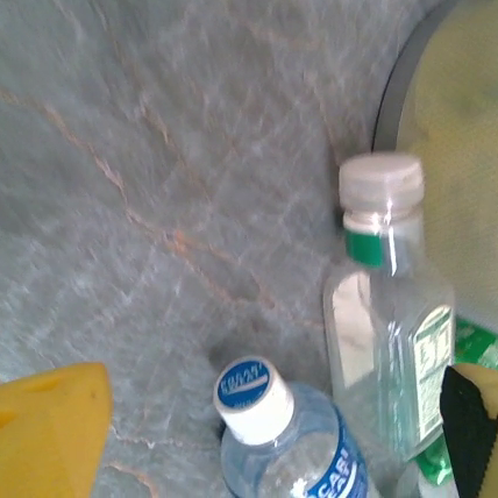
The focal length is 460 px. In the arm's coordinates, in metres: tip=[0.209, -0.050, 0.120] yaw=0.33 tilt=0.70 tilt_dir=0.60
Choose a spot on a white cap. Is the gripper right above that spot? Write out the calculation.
White cap: pixel (253, 398)
Spot straight below the gripper: (96, 251)
Gap right in the picture ≈ 0.043 m
Gap up in the picture ≈ -0.063 m
Picture right, in the arm's axes = (cos(yaw), sin(yaw)) = (cos(0.33), sin(0.33)) = (0.946, 0.324)
Picture up, in the arm's axes = (-sin(yaw), cos(yaw)) = (-0.324, 0.946)
Move = gap right × picture right + gap up × picture up = 0.043 × (0.946, 0.324) + (-0.063) × (-0.324, 0.946) = (0.061, -0.046) m
New position = tip + move = (0.209, -0.050) + (0.061, -0.046) = (0.270, -0.096) m
Length of the move = √(0.061² + (-0.046)²) = 0.076 m
Lined up (within 0.02 m)? 0.076 ≥ 0.02, so no
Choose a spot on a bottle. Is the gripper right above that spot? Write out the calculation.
Bottle: pixel (386, 299)
Spot straight below the gripper: (96, 251)
Gap right in the picture ≈ 0.121 m
Gap up in the picture ≈ -0.041 m
Picture right, in the arm's axes = (cos(yaw), sin(yaw)) = (cos(0.33), sin(0.33)) = (0.946, 0.324)
Picture up, in the arm's axes = (-sin(yaw), cos(yaw)) = (-0.324, 0.946)
Move = gap right × picture right + gap up × picture up = 0.121 × (0.946, 0.324) + (-0.041) × (-0.324, 0.946) = (0.128, 0.000) m
New position = tip + move = (0.209, -0.050) + (0.128, 0.000) = (0.337, -0.050) m
Length of the move = √(0.128² + 0.000²) = 0.128 m
Lined up (within 0.02 m)? 0.128 ≥ 0.02, so no
